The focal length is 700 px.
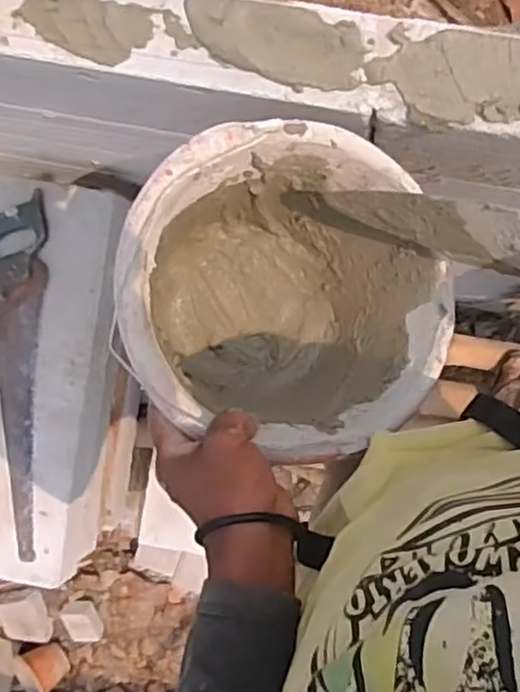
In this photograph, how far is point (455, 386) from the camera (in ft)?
4.286

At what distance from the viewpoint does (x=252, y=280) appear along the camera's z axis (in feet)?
2.164

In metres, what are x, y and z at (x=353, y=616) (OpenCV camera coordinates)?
(0.041, 0.117, 0.295)

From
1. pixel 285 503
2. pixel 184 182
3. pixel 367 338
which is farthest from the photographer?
pixel 367 338

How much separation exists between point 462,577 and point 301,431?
0.824ft

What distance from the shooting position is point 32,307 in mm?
1094

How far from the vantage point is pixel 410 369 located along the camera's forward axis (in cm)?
54.9

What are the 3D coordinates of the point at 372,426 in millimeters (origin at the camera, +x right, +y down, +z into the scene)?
(87, 62, 522)

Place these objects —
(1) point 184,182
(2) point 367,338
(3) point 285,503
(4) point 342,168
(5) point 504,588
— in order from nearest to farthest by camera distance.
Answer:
1. (5) point 504,588
2. (3) point 285,503
3. (1) point 184,182
4. (4) point 342,168
5. (2) point 367,338

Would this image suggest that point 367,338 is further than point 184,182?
Yes

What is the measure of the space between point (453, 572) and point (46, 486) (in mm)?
921

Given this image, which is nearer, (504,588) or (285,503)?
(504,588)

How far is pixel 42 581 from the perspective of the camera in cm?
110.1

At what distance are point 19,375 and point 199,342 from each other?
0.557m

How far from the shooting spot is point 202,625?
39.4 cm

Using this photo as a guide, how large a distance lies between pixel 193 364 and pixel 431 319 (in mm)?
219

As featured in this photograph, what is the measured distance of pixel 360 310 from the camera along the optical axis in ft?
2.057

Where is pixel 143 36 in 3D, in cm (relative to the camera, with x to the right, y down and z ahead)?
(-8.6, -23.5, 54.4)

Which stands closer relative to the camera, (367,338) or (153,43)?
(153,43)

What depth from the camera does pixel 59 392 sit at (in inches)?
43.14

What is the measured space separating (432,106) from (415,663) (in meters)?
0.404

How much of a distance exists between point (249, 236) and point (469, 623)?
0.465 meters

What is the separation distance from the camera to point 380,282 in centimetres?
59.8
